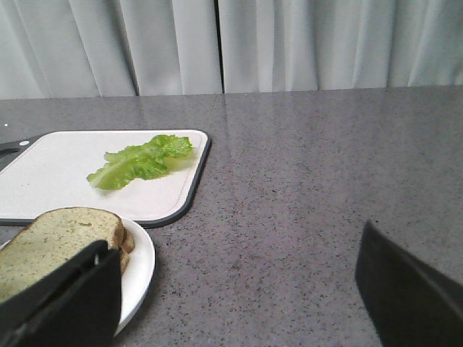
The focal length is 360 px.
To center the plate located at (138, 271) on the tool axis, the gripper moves four inches to the left and six inches down.
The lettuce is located sixteen inches from the end effector's fingertips.
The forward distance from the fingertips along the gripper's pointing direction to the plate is eight inches.
